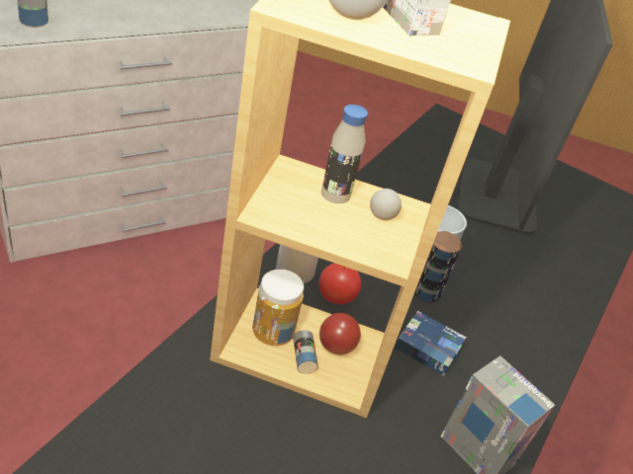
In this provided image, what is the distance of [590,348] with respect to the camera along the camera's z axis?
8.148 feet

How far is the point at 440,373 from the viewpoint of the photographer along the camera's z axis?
117.3 cm

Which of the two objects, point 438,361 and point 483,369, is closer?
point 483,369

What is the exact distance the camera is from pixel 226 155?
8.002 feet

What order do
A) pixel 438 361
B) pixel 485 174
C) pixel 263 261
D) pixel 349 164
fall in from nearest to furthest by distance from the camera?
pixel 349 164, pixel 438 361, pixel 263 261, pixel 485 174

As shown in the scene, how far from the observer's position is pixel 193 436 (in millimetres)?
1013

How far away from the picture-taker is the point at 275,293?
1.070 metres

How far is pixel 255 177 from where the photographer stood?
941 mm

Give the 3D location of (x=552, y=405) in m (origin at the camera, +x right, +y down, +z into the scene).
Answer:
(0.318, 0.227, 0.965)

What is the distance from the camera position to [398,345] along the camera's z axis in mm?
1190

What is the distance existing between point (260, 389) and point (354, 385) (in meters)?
0.145

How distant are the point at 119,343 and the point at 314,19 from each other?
5.349ft

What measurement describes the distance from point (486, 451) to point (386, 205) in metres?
0.384

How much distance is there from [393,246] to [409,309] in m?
0.363

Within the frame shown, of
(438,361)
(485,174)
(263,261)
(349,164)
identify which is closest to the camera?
(349,164)

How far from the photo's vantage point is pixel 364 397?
3.470 ft

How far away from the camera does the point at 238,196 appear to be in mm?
891

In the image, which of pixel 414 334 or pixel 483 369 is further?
pixel 414 334

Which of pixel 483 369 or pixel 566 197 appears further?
pixel 566 197

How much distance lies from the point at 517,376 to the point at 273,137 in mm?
471

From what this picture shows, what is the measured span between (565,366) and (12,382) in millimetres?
1500

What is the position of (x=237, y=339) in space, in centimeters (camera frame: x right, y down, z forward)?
(-12.5, 16.3, 113.8)

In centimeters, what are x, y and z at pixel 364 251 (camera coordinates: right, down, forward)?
(6.1, 1.8, 91.7)
